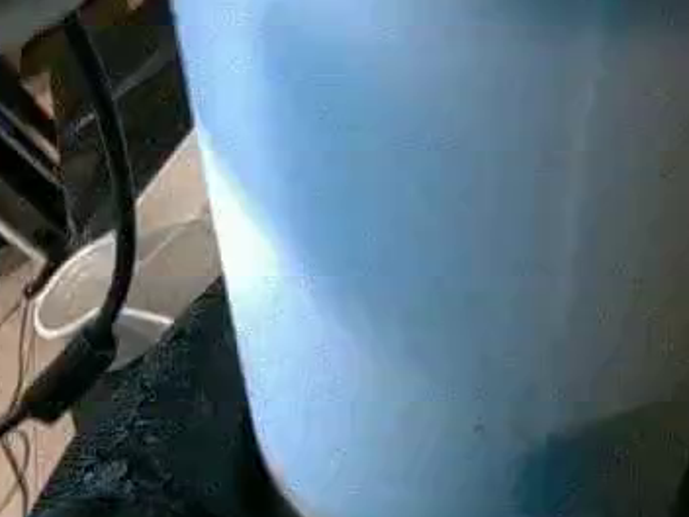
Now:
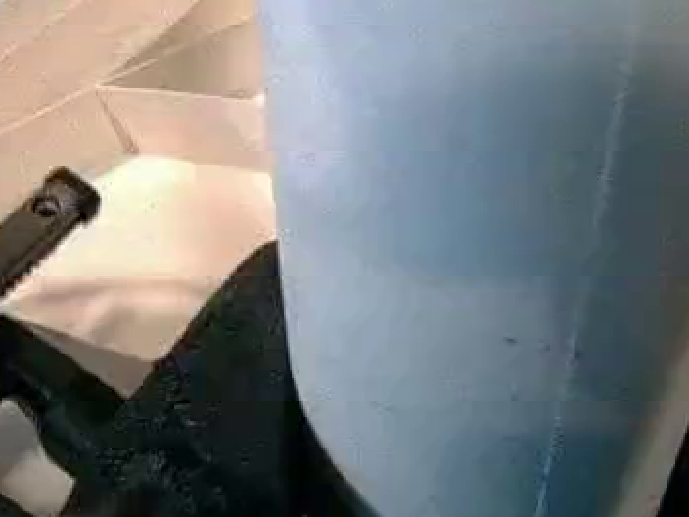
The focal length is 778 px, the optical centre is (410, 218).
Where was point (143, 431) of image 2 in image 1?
on the gripper
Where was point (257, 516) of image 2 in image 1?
on the gripper
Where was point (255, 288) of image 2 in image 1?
on the gripper
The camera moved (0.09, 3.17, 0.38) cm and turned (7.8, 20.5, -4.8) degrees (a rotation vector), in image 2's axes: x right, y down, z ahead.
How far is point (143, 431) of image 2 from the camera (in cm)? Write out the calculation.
Match in image 1: it moves with the camera, so can't triangulate
Depth by eye: about 6.3 cm
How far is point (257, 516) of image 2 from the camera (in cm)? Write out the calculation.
Match in image 1: it moves with the camera, so can't triangulate
Depth by eye: about 6.1 cm
